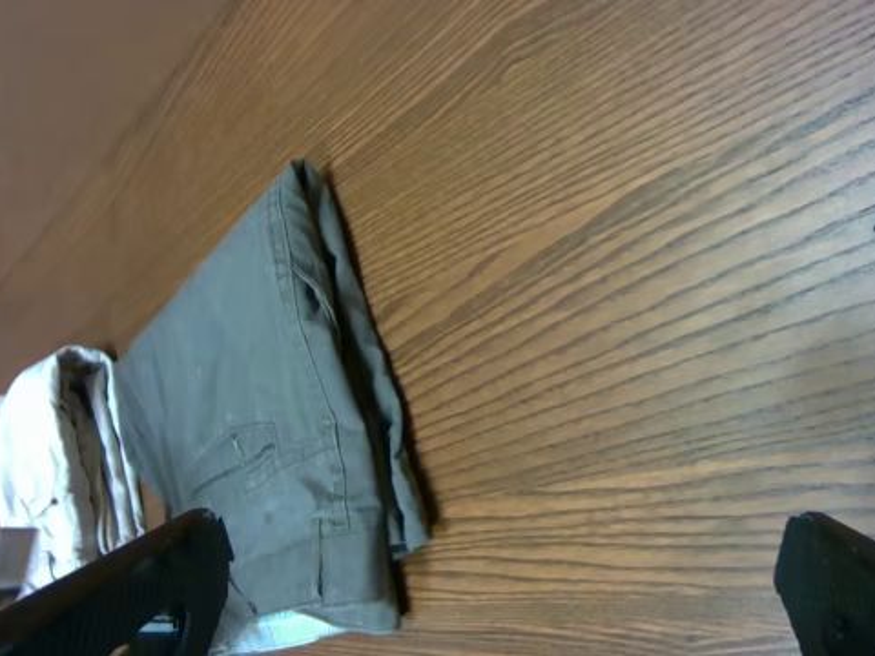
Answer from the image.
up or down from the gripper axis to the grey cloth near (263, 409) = down
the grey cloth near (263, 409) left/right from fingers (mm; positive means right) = -169
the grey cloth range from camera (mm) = 412
